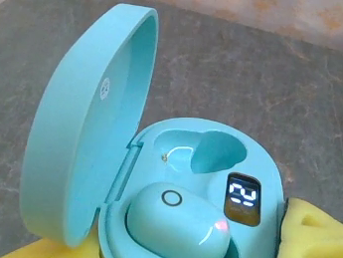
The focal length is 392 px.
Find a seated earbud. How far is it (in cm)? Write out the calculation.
Location: (176, 230)
Endpoints: (135, 196), (223, 257)
Size in pixels = sqrt((223 - 135)^2 + (257 - 196)^2) = 107 px
Real size: about 2.0 cm
Depth = focal length * real size / size in pixels = 392 * 2.0 / 107 = 7.3 cm
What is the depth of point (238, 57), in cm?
68.9
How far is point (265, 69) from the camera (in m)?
0.665
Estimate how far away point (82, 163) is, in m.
0.080
